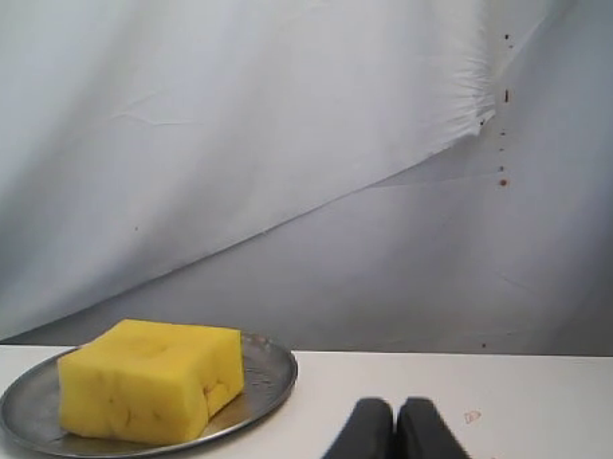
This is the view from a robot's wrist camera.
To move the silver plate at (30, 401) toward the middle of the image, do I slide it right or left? Right.
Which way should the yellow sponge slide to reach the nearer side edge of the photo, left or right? Left.
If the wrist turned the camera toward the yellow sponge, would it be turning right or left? Left.
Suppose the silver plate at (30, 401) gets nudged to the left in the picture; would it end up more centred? No.
